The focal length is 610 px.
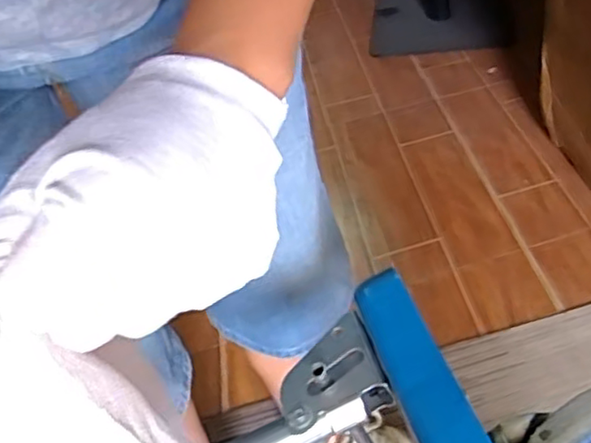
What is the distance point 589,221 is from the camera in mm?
1101

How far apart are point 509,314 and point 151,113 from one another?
0.934 metres

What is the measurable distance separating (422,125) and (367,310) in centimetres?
109.4

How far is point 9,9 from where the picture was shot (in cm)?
36.8

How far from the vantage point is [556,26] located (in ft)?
3.551

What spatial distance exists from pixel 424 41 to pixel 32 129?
147.7cm

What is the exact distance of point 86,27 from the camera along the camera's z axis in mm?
399

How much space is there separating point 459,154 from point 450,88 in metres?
0.277

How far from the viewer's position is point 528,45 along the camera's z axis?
1.618 m

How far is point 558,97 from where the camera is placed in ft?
3.806

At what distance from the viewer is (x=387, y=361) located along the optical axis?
42.2 centimetres

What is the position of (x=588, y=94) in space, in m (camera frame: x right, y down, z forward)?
(0.545, -0.238, 1.027)

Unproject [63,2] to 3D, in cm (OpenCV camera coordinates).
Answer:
(-12.8, -13.0, 38.9)

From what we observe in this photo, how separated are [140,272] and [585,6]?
39.17 inches

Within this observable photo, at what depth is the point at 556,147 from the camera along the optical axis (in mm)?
1249

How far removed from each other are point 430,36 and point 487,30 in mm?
178

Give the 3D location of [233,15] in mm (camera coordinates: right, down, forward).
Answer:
(-24, -88, 263)

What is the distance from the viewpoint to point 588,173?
1118mm
